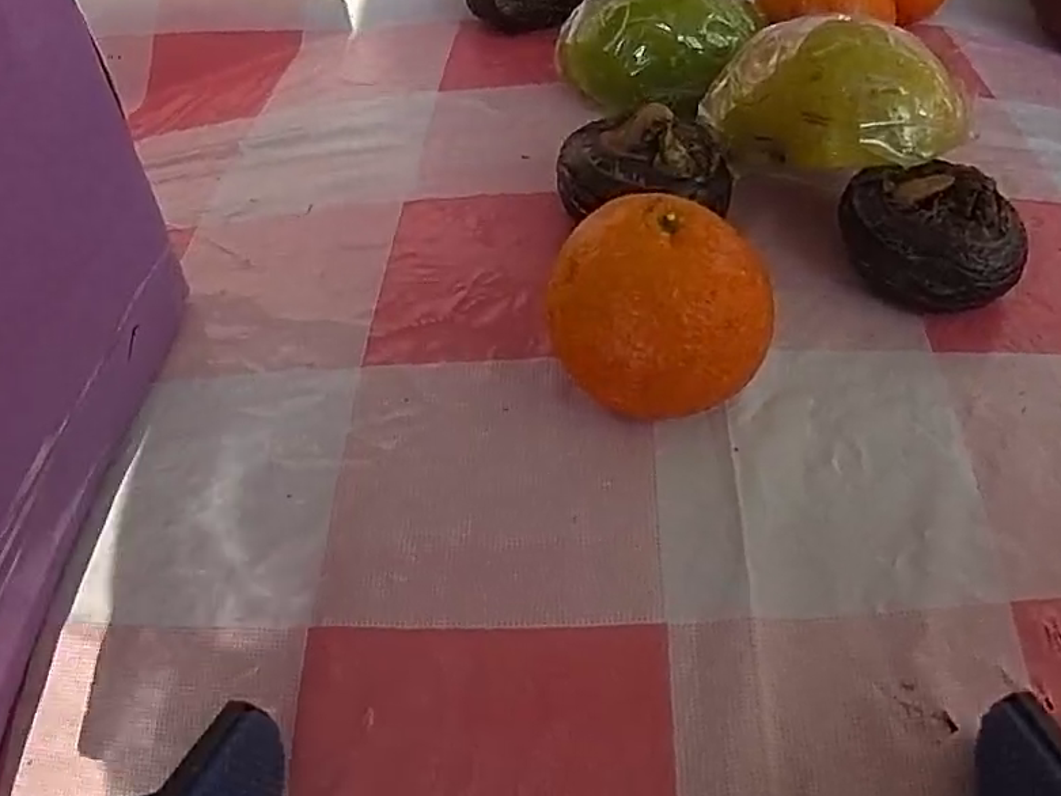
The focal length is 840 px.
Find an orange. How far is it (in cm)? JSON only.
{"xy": [660, 315], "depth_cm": 12.7}
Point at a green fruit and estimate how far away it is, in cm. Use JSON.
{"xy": [652, 40], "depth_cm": 19.3}
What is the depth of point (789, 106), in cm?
16.2
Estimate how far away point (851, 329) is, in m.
0.162
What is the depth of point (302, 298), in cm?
17.0
